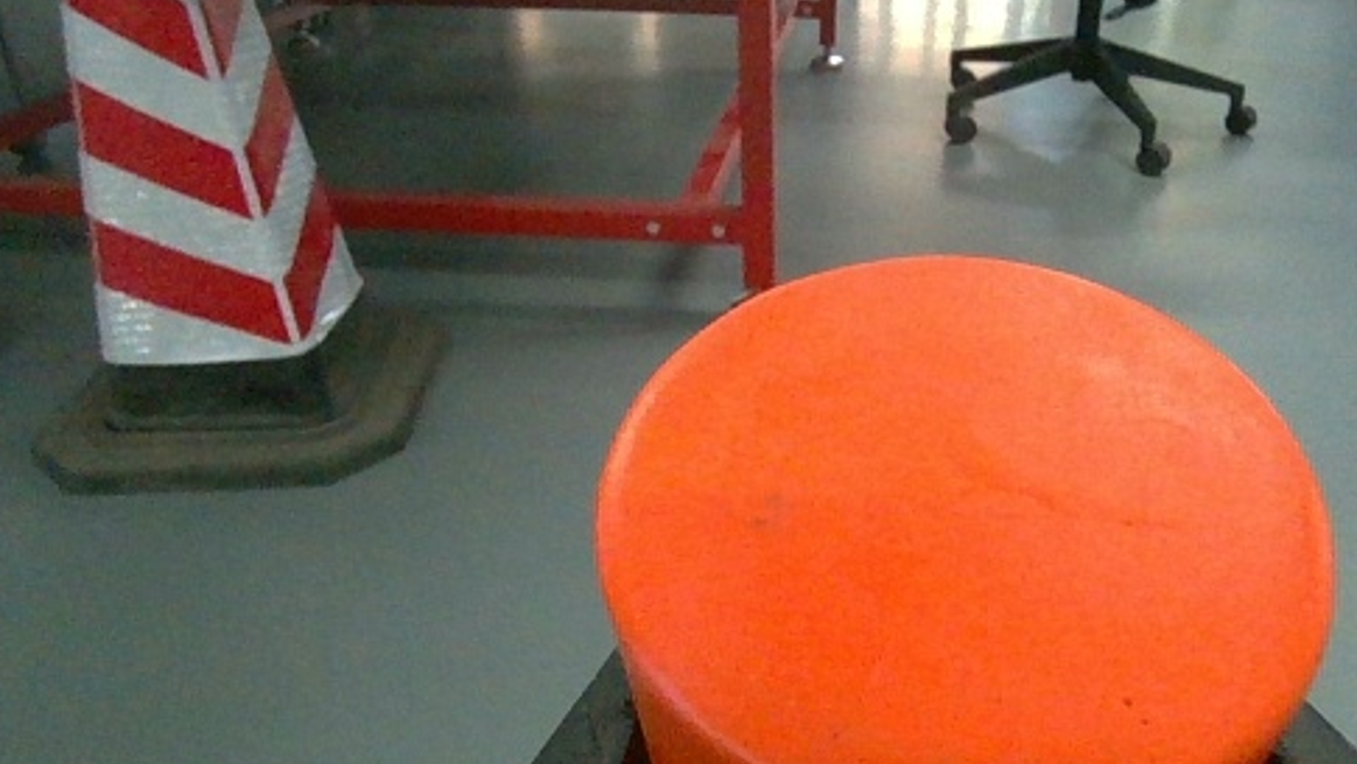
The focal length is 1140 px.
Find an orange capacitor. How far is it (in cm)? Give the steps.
Position in the image: (966, 549)
Opposite edges: (650, 748), (1331, 564)
Size in pixels = √((1331 − 650)² + (748 − 564)²) = 705 px
Real size ≈ 4.2 cm
Depth = focal length × real size ÷ size in pixels = 1140 × 4.2 ÷ 705 = 6.8 cm
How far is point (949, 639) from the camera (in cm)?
6.4
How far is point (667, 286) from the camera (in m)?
1.58
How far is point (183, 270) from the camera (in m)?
1.12
